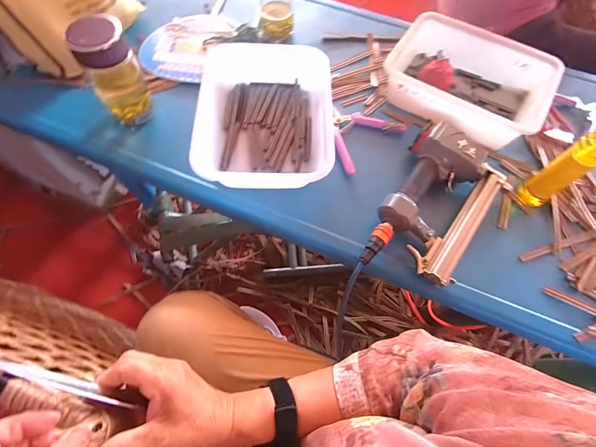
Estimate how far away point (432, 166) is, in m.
0.441
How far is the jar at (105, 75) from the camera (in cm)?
49.0
